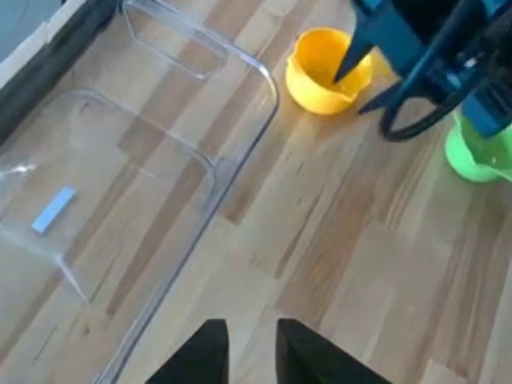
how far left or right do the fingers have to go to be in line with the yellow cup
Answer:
Right: 8.5 cm.
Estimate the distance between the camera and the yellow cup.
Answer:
About 43.4 cm.
